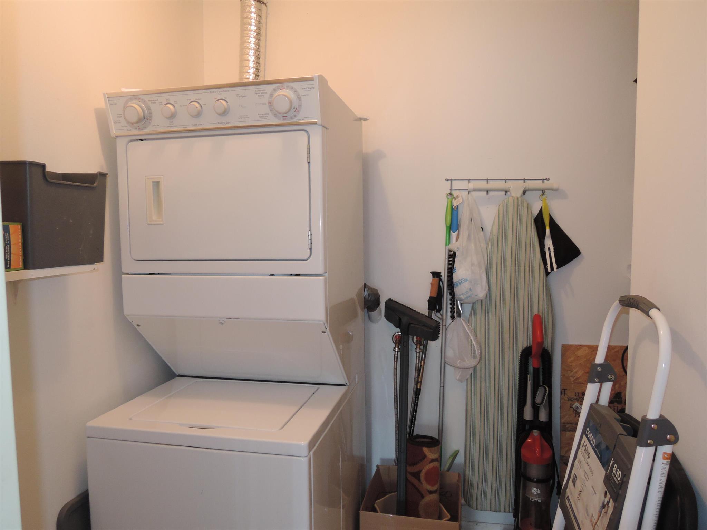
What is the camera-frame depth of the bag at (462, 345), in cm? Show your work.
Opposite edges: (462, 318), (462, 381)
Actual span across the view ~ 27.6 cm
Span in the image = 381 - 318 = 63 px
Focal length ~ 490 px
Depth = focal length * actual span / span in the image = 490 * 27.6 / 63 = 214.7 cm
